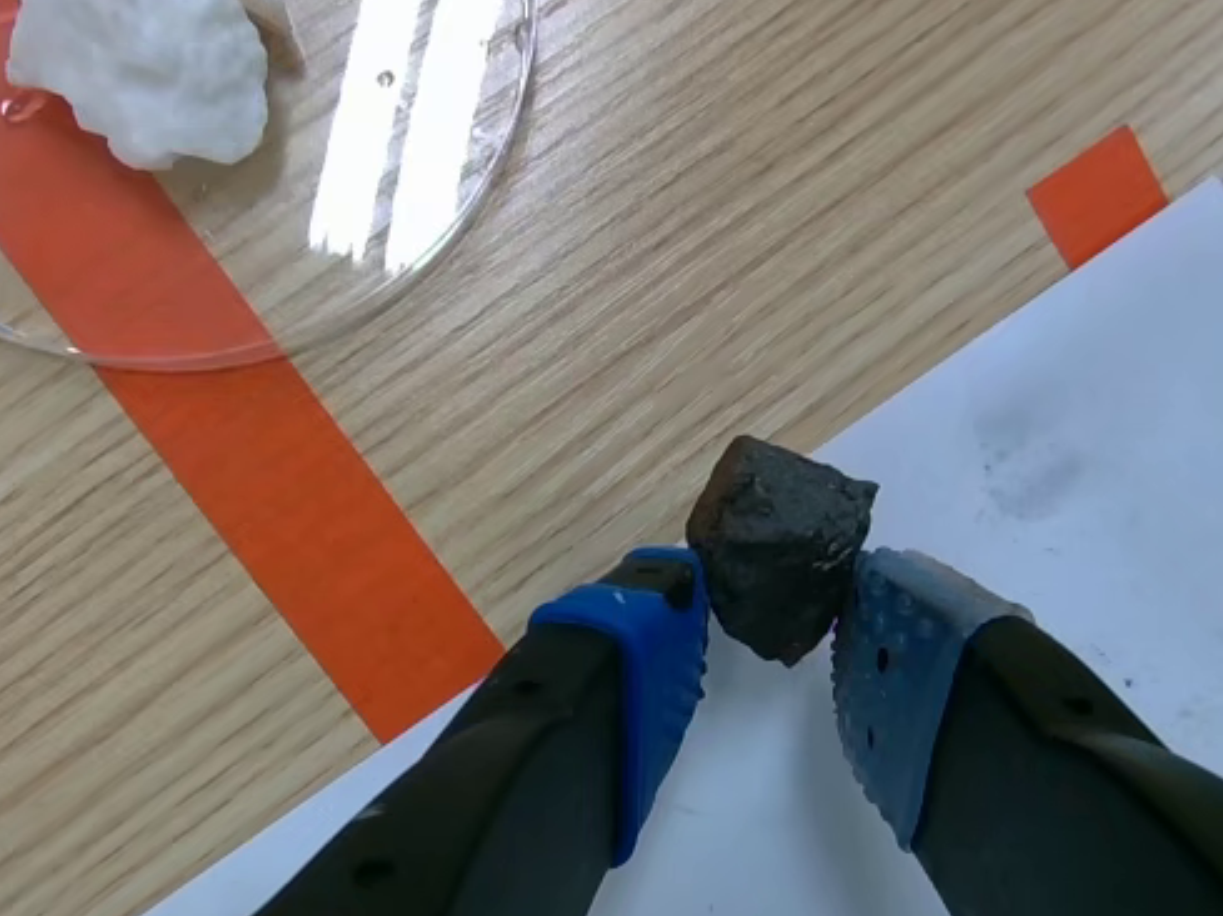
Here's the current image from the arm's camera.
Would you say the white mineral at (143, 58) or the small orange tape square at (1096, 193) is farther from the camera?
The small orange tape square
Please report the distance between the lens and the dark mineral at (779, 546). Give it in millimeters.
132 millimeters
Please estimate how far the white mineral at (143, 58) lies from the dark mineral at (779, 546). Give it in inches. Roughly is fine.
4 inches
